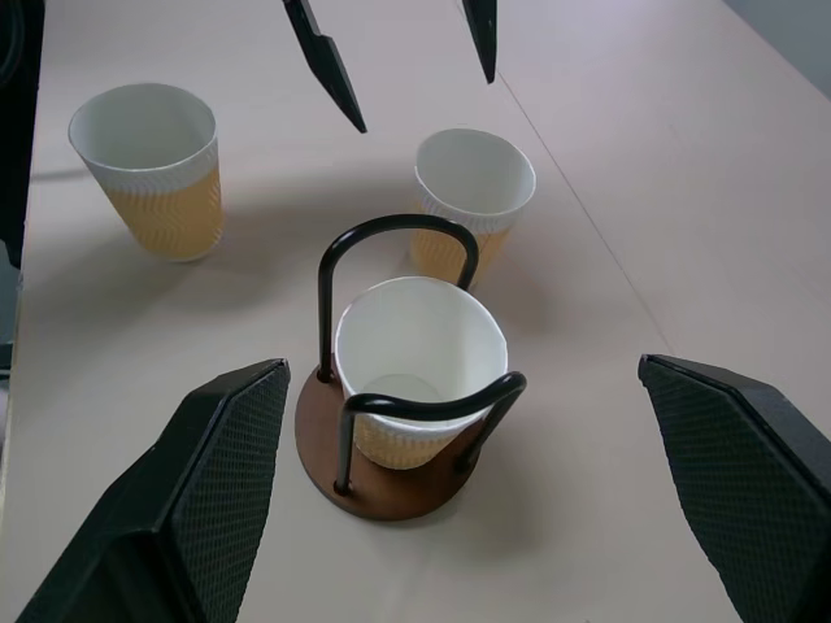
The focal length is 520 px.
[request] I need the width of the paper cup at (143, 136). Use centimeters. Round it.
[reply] roughly 7 cm
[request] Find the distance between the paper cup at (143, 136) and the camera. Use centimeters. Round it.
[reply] That's 29 cm.
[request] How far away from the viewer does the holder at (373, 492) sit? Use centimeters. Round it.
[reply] I'd estimate 25 cm.
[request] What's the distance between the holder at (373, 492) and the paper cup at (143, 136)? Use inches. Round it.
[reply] Estimated: 9 in.
